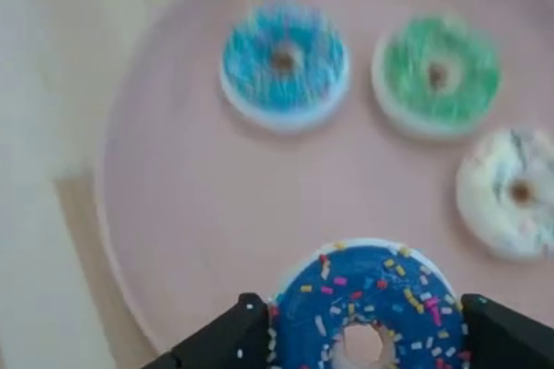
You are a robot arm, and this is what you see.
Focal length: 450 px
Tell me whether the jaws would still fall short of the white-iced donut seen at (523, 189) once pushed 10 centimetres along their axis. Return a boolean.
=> false
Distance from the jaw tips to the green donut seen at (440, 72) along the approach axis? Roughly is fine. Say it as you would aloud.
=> eight centimetres
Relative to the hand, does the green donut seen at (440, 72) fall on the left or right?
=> right
